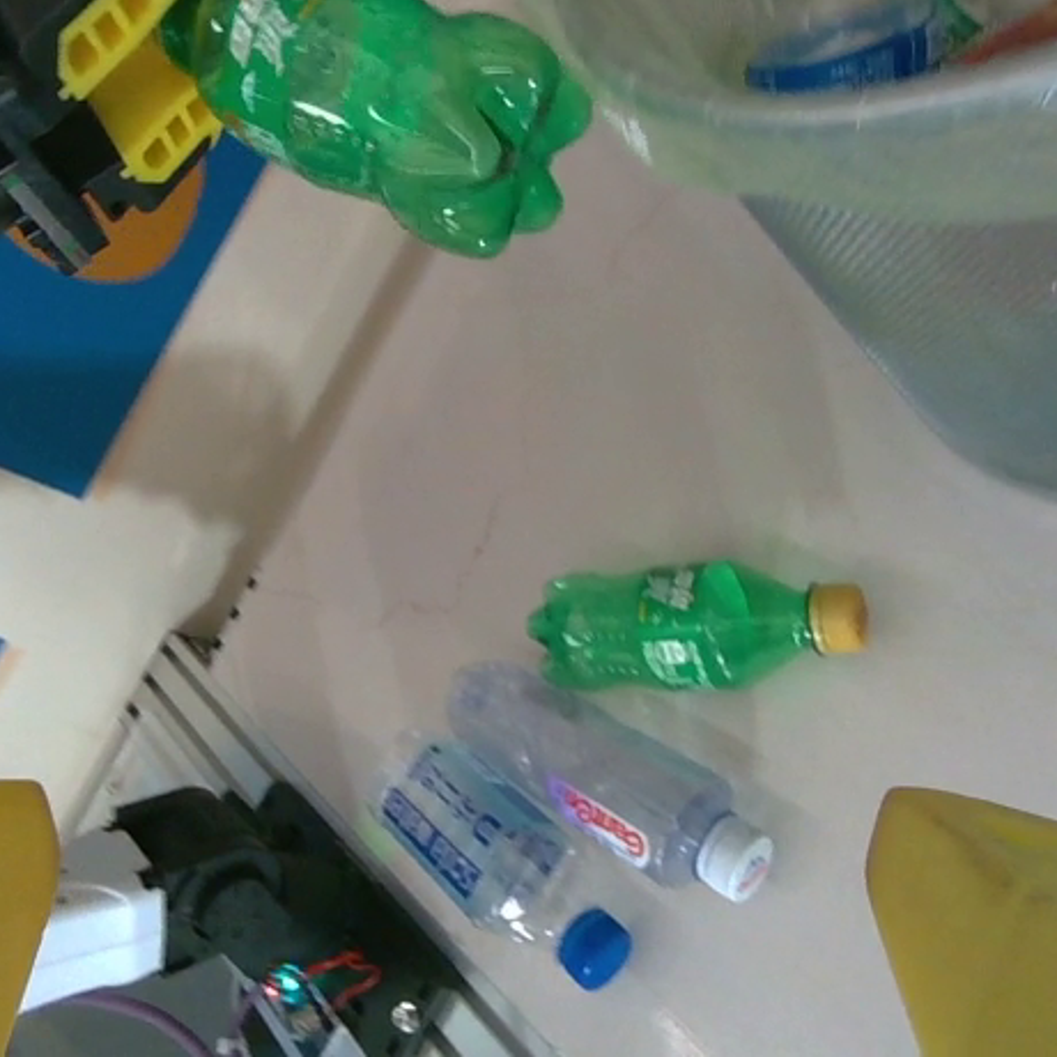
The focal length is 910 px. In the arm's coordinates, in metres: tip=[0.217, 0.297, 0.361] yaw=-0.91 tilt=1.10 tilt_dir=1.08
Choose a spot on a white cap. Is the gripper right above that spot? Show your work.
White cap: at (734, 860)
Going straight down, the gripper lands at: (1030, 941)
Gap right in the picture: about -0.095 m
Gap up in the picture: about 0.031 m
Picture right, in the arm's axes = (cos(yaw), sin(yaw)) = (cos(-0.91), sin(-0.91)) = (0.614, -0.790)
Picture up, in the arm's axes = (-sin(yaw), cos(yaw)) = (0.790, 0.614)
Move = gap right * picture right + gap up * picture up = -0.095 * (0.614, -0.790) + 0.031 * (0.790, 0.614) = (-0.034, 0.094) m
Goal = tip + move = (0.217, 0.297) + (-0.034, 0.094) = (0.183, 0.391) m
Distance to move = sqrt((-0.034)^2 + 0.094^2) = 0.100 m
Lined up (within 0.02 m)? 0.100 >= 0.02, so no
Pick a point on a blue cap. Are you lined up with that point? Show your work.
Blue cap: at (596, 943)
Going straight down, the gripper lands at: (1030, 941)
Gap right in the picture: about -0.165 m
Gap up in the picture: about 0.001 m
Picture right, in the arm's axes = (cos(yaw), sin(yaw)) = (cos(-0.91), sin(-0.91)) = (0.614, -0.790)
Picture up, in the arm's axes = (-sin(yaw), cos(yaw)) = (0.790, 0.614)
Move = gap right * picture right + gap up * picture up = -0.165 * (0.614, -0.790) + 0.001 * (0.790, 0.614) = (-0.101, 0.131) m
Goal = tip + move = (0.217, 0.297) + (-0.101, 0.131) = (0.116, 0.428) m
Distance to move = sqrt((-0.101)^2 + 0.131^2) = 0.165 m
Lined up (within 0.02 m)? 0.165 >= 0.02, so no
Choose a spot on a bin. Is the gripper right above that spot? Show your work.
Bin: at (989, 219)
Going straight down, the gripper lands at: (1030, 941)
Gap right in the picture: about 0.063 m, ignoring height (the point only appears left of the landing spot because of the viewpoint)
Gap up in the picture: about 0.138 m
Picture right, in the arm's axes = (cos(yaw), sin(yaw)) = (cos(-0.91), sin(-0.91)) = (0.614, -0.790)
Picture up, in the arm's axes = (-sin(yaw), cos(yaw)) = (0.790, 0.614)
Move = gap right * picture right + gap up * picture up = 0.063 * (0.614, -0.790) + 0.138 * (0.790, 0.614) = (0.148, 0.035) m
Goal = tip + move = (0.217, 0.297) + (0.148, 0.035) = (0.365, 0.332) m
Distance to move = sqrt(0.148^2 + 0.035^2) = 0.152 m
Lined up (within 0.02 m)? 0.152 >= 0.02, so no
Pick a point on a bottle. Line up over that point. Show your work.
Bottle: at (610, 780)
Going straight down, the gripper lands at: (1030, 941)
Gap right in the picture: about -0.146 m
Gap up in the picture: about 0.068 m
Picture right, in the arm's axes = (cos(yaw), sin(yaw)) = (cos(-0.91), sin(-0.91)) = (0.614, -0.790)
Picture up, in the arm's axes = (-sin(yaw), cos(yaw)) = (0.790, 0.614)
Move = gap right * picture right + gap up * picture up = -0.146 * (0.614, -0.790) + 0.068 * (0.790, 0.614) = (-0.036, 0.157) m
Goal = tip + move = (0.217, 0.297) + (-0.036, 0.157) = (0.181, 0.454) m
Distance to move = sqrt((-0.036)^2 + 0.157^2) = 0.161 m
Lined up before moving (within 0.02 m)? 0.161 >= 0.02, so no
